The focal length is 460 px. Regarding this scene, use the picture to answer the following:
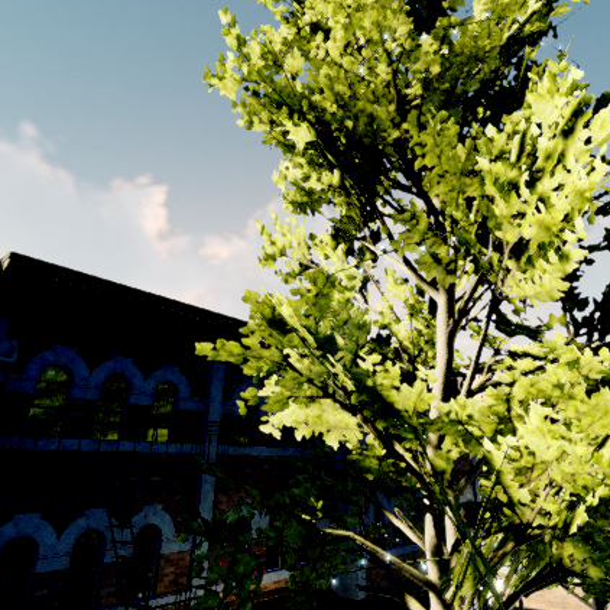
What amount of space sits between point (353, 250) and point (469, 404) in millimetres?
5772

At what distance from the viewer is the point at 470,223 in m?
6.15

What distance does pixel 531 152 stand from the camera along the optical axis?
607 centimetres

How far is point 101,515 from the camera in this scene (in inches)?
319

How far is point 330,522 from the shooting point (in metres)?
11.8

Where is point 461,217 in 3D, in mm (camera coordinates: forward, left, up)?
(5340, -1908, 1056)

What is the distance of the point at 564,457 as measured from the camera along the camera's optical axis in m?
5.14

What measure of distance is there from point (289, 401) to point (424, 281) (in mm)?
2922

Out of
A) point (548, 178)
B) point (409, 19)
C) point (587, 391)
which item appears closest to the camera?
point (548, 178)

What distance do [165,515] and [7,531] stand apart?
2.43m

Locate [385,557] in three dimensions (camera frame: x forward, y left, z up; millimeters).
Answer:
(6148, -1100, -3324)

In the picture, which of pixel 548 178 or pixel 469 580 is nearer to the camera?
pixel 548 178

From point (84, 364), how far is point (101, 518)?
8.22ft

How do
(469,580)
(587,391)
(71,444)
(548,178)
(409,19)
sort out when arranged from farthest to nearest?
1. (71,444)
2. (409,19)
3. (587,391)
4. (469,580)
5. (548,178)

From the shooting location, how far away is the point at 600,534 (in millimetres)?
4493

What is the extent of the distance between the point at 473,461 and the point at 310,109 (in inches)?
569

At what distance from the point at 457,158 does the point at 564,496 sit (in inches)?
164

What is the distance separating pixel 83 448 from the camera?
807 cm

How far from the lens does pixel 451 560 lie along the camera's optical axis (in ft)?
20.4

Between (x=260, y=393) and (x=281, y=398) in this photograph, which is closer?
(x=281, y=398)

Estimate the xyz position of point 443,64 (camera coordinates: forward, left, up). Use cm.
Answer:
(697, -221, 381)

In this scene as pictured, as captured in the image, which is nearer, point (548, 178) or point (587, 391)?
point (548, 178)

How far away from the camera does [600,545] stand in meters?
4.55
